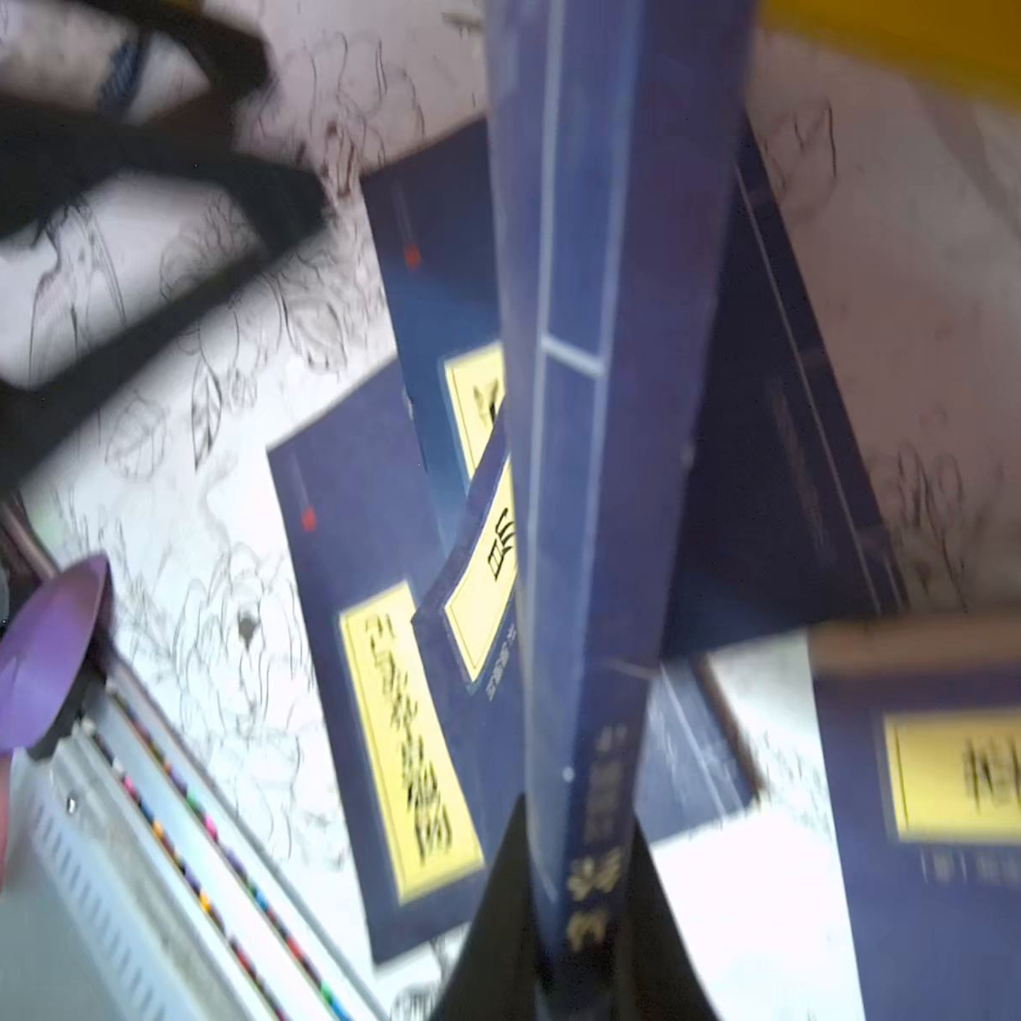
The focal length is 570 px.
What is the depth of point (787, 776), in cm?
17.5
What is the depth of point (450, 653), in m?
0.203
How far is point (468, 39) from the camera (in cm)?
22.7
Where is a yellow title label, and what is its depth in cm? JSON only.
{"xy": [436, 852], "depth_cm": 19.0}
